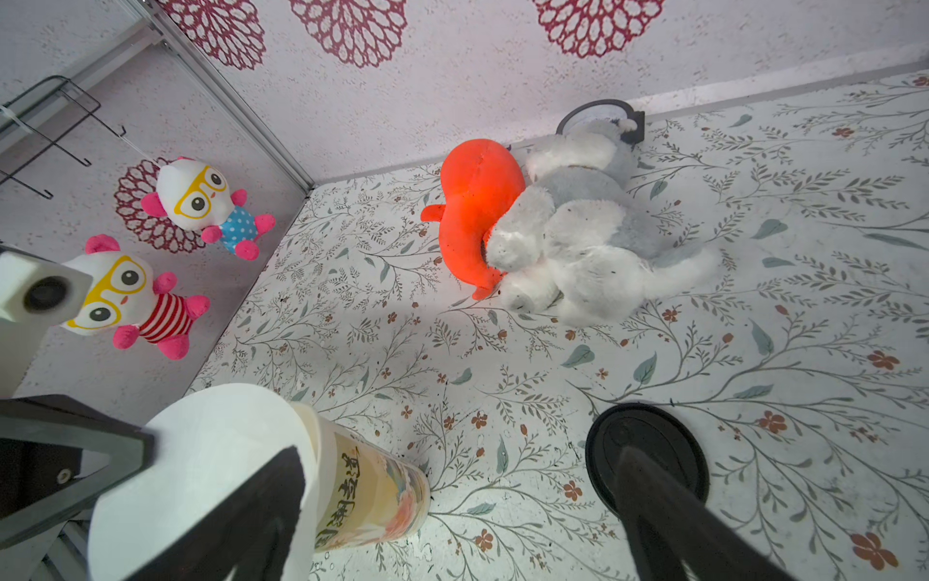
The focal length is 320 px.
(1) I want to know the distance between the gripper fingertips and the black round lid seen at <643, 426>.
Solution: 25.7cm
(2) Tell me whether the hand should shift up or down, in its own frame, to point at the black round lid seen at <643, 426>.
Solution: down
